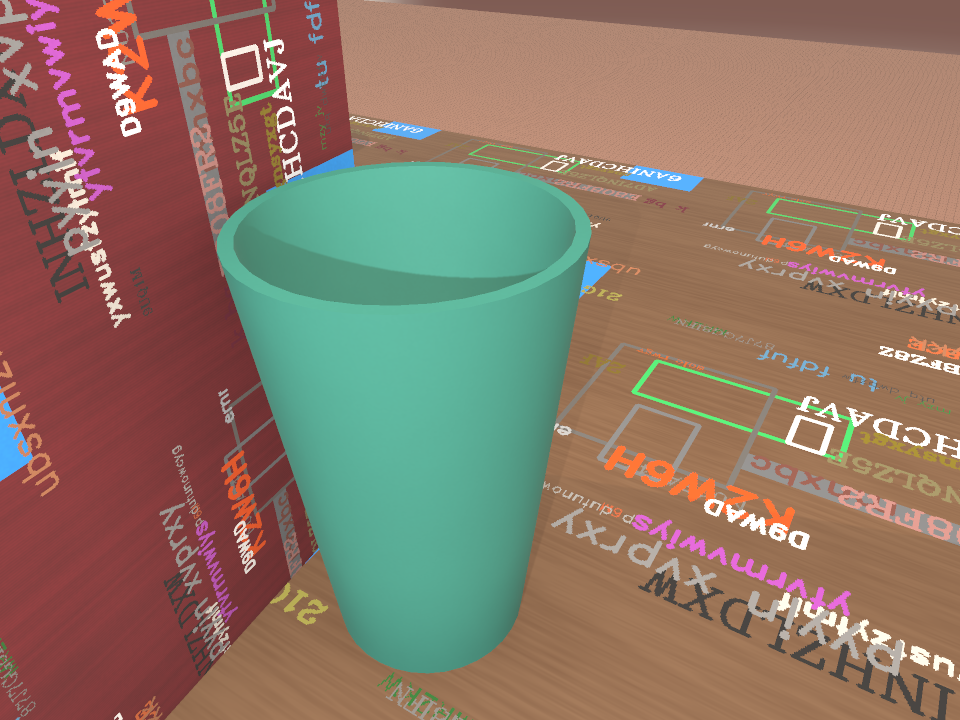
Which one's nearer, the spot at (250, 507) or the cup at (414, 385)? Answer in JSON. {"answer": "cup at (414, 385)"}
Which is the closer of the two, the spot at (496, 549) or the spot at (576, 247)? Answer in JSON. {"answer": "spot at (576, 247)"}
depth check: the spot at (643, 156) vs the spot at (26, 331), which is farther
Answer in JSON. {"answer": "spot at (643, 156)"}
